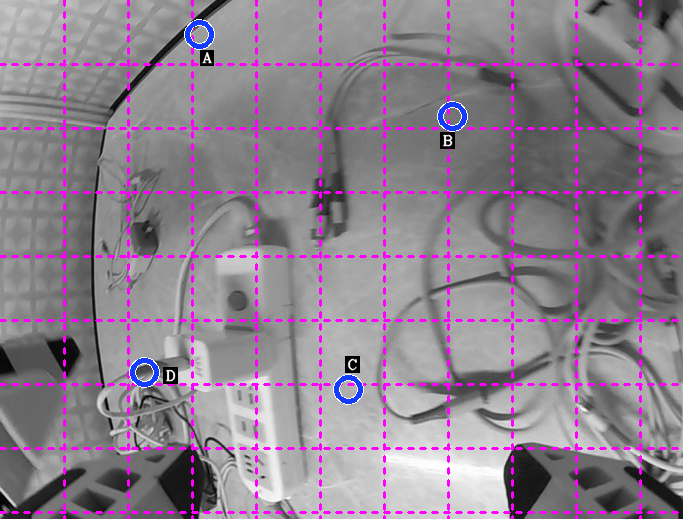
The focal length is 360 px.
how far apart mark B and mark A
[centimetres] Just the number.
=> 36.1
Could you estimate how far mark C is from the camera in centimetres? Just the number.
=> 22.0
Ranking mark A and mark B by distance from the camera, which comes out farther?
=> mark A
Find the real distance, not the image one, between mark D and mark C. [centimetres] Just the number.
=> 12.4
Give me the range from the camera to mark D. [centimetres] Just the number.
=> 16.1
